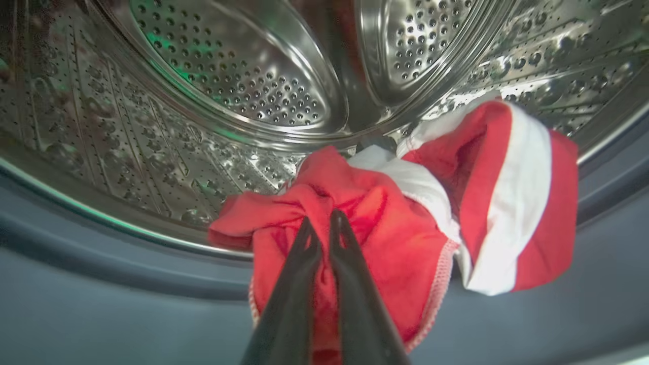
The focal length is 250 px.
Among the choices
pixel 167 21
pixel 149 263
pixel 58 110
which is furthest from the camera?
pixel 167 21

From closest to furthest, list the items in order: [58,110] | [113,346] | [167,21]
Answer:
[113,346] < [58,110] < [167,21]

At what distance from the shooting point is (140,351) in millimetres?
102

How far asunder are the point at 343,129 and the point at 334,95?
0.195ft

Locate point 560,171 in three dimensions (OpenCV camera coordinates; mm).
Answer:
(103, -11, 104)

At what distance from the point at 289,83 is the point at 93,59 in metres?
0.235

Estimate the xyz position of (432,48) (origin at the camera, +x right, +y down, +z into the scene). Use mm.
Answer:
(148, -204, 332)

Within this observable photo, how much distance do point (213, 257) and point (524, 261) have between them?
0.168 metres

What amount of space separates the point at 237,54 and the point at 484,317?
1.281 ft

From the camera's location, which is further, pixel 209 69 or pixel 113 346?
pixel 209 69

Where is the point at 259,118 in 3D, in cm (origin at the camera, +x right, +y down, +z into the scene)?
(-10.7, -12.6, 39.8)

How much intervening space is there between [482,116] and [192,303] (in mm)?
170

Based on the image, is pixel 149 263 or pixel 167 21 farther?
pixel 167 21

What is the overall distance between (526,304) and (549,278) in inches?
0.71

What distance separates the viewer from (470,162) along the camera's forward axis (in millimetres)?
117

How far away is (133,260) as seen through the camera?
0.414 feet

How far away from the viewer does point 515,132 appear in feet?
0.336

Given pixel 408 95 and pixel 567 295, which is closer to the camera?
pixel 567 295

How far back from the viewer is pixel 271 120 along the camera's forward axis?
1.319ft

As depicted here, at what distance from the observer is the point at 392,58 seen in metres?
0.337

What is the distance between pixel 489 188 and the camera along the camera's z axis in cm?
10.9

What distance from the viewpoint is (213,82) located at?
35.6cm

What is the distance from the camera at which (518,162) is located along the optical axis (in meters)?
0.104
